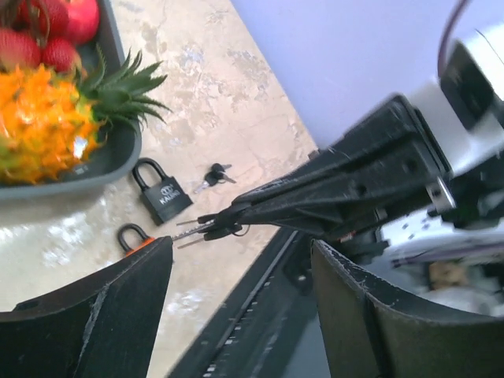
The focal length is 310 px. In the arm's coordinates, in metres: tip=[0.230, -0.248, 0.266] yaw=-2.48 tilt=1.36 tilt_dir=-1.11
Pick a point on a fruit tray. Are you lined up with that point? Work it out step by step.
Fruit tray: pixel (111, 161)
Spot straight below the gripper: (79, 291)
Error right in the picture ≈ -0.003 m
Error up in the picture ≈ 0.147 m
Picture right, in the arm's axes = (cos(yaw), sin(yaw)) = (cos(-2.48), sin(-2.48)) = (-0.789, -0.614)
Picture up, in the arm's axes = (-sin(yaw), cos(yaw)) = (0.614, -0.789)
Move = error right · picture right + error up · picture up = -0.003 · (-0.789, -0.614) + 0.147 · (0.614, -0.789) = (0.093, -0.114) m
New position = tip + move = (0.230, -0.248) + (0.093, -0.114) = (0.323, -0.362) m
Distance to move = √(0.093² + (-0.114)²) = 0.147 m
Lined up (within 0.02 m)? 0.147 ≥ 0.02, so no
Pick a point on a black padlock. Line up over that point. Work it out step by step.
Black padlock: pixel (165, 200)
Spot straight below the gripper: (79, 291)
Error right in the picture ≈ 0.069 m
Error up in the picture ≈ 0.116 m
Picture right, in the arm's axes = (cos(yaw), sin(yaw)) = (cos(-2.48), sin(-2.48)) = (-0.789, -0.614)
Picture up, in the arm's axes = (-sin(yaw), cos(yaw)) = (0.614, -0.789)
Move = error right · picture right + error up · picture up = 0.069 · (-0.789, -0.614) + 0.116 · (0.614, -0.789) = (0.017, -0.134) m
New position = tip + move = (0.230, -0.248) + (0.017, -0.134) = (0.247, -0.382) m
Distance to move = √(0.017² + (-0.134)²) = 0.135 m
Lined up to begin with (within 0.02 m)? 0.135 ≥ 0.02, so no
